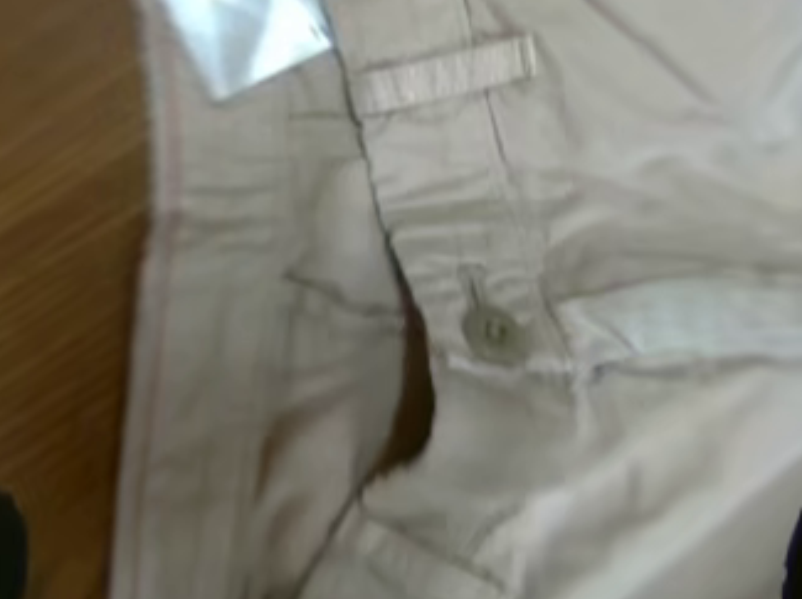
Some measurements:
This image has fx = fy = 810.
[request] Is the straight-line separation between the white label and the gripper's fingertips more than 0.4 m? True or false?
[reply] False.
[request] Which horizontal direction in the frame should the gripper slide to get away from the button?
[reply] Left.
[request] If the gripper moves 0.2 m forward, will its fingertips overshoot the button? True or false?
[reply] True.
